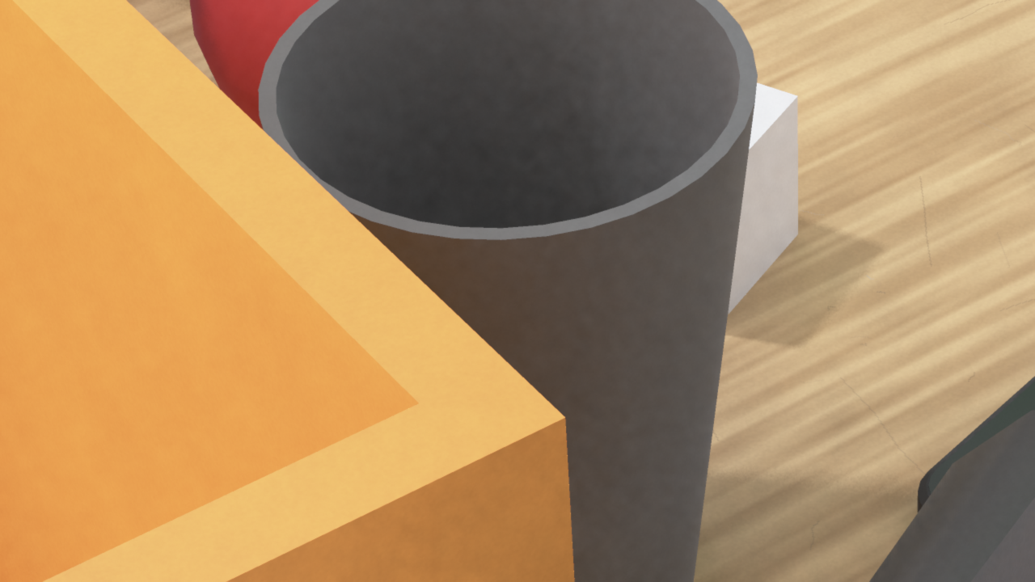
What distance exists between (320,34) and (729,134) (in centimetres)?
8.0

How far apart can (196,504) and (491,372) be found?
4.18 inches

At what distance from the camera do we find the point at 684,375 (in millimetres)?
644

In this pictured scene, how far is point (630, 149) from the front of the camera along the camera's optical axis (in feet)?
2.228

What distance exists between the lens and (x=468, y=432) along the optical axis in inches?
19.02

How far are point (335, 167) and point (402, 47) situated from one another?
0.025 meters

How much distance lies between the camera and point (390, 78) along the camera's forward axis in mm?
670

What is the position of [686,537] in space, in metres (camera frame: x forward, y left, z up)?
(0.681, -0.031, -0.045)

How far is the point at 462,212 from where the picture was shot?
69.2 centimetres

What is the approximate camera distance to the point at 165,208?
0.542 m

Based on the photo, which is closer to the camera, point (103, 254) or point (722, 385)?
point (103, 254)

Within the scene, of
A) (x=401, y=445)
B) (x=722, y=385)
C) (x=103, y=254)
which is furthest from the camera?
(x=722, y=385)

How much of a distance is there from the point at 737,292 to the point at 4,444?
170 mm

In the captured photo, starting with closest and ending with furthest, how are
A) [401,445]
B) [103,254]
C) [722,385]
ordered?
[401,445] → [103,254] → [722,385]

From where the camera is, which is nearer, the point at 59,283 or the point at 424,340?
the point at 424,340

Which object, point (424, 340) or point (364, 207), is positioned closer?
point (424, 340)

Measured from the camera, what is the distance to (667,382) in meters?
0.641

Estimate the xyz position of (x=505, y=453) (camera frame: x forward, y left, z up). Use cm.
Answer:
(48.1, 0.2, -2.1)

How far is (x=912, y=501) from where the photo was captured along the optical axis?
71.6 cm

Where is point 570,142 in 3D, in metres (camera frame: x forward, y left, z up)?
(0.684, -0.010, 0.027)

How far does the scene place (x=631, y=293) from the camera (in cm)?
61.8

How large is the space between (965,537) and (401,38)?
0.664ft

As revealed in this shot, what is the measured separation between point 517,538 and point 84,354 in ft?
0.439
